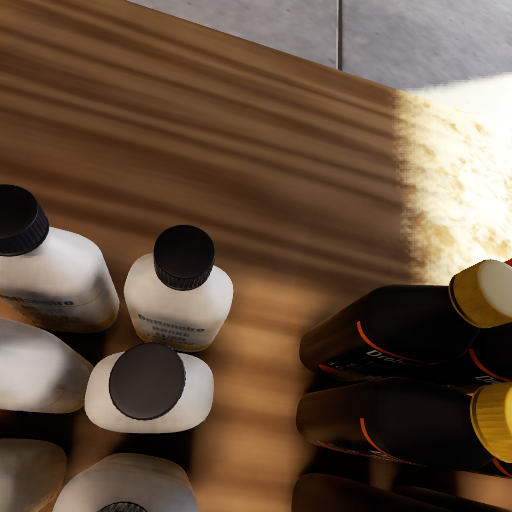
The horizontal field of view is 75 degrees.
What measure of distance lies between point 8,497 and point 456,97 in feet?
4.417

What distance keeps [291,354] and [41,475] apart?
8.80 inches

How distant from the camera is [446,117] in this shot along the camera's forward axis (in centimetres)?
61.1

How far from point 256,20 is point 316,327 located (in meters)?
1.023

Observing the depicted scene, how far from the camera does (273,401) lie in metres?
0.323

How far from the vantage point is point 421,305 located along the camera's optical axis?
202mm

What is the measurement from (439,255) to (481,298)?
0.320 meters

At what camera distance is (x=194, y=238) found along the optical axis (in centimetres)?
18.9

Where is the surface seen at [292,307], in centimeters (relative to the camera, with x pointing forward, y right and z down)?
(37.1, 4.1, 5.7)

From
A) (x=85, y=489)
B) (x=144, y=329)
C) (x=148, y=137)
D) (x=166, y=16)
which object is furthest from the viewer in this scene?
(x=166, y=16)

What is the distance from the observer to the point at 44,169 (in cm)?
37.2

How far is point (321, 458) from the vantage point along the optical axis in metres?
0.311

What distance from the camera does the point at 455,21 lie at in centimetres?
132.2

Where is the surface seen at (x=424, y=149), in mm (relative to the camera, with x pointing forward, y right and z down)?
(553, 280, -177)

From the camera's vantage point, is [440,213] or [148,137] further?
[440,213]

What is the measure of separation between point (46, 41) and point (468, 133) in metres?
0.694

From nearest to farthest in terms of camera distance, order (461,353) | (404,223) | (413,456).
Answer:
1. (413,456)
2. (461,353)
3. (404,223)

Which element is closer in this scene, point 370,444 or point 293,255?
point 370,444

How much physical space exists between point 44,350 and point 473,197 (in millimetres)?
596

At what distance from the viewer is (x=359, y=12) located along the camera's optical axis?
1.165 meters

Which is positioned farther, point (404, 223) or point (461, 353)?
point (404, 223)

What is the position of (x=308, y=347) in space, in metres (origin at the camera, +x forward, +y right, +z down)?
(0.321, 0.051, 0.088)

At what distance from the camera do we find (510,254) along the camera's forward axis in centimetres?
49.3
